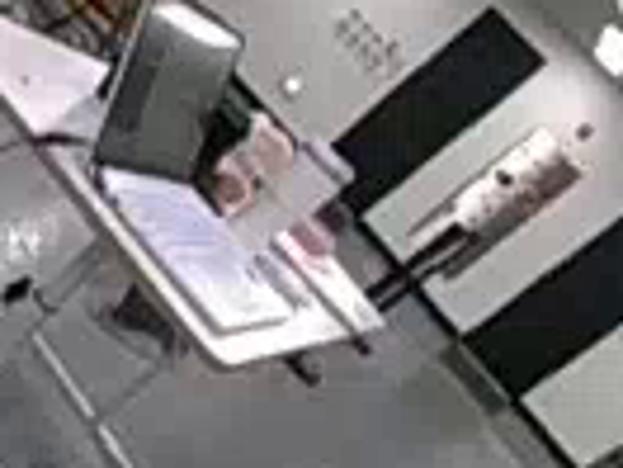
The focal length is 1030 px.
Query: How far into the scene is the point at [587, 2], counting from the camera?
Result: Somewhere near 8.313 meters.
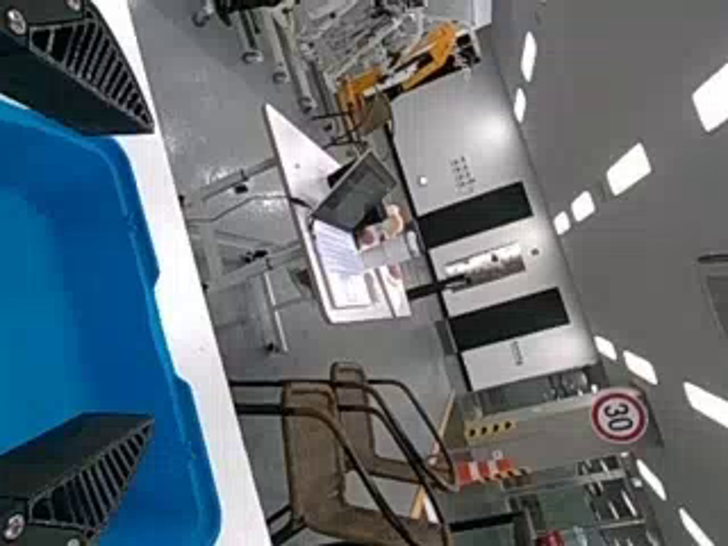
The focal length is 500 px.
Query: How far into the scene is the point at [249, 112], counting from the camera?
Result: Somewhere near 3.265 meters.
